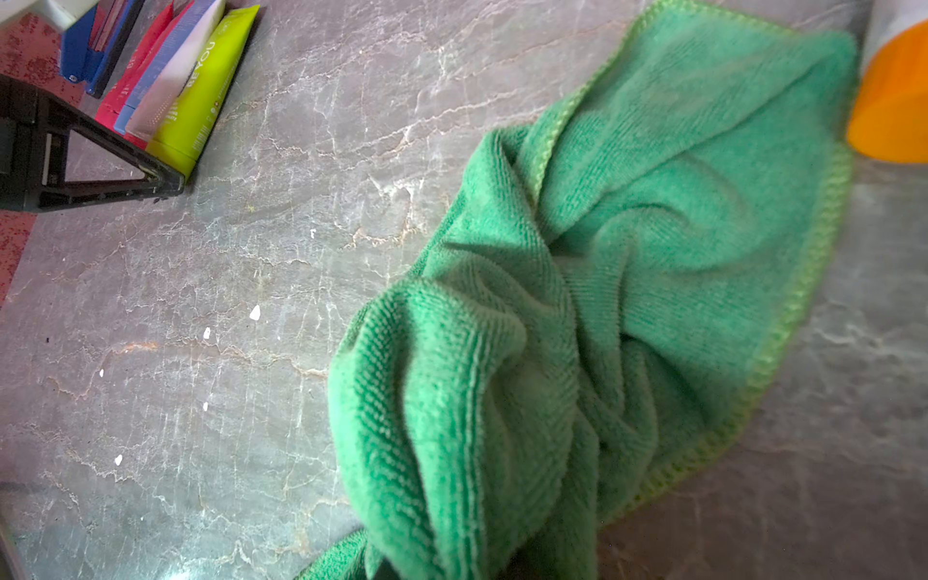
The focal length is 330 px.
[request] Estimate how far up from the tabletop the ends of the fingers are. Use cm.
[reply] 3.2cm
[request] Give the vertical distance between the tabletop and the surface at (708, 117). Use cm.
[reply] 2.0cm
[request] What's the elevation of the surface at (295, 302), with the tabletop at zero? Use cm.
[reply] 0.0cm
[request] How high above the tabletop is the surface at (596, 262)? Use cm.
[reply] 2.0cm
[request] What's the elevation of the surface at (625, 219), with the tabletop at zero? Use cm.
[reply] 1.7cm
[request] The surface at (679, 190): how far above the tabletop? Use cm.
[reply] 1.7cm
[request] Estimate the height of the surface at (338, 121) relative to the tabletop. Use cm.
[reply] 0.0cm
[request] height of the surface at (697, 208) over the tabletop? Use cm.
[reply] 1.6cm
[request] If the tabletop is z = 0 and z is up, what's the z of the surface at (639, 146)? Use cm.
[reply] 2.3cm
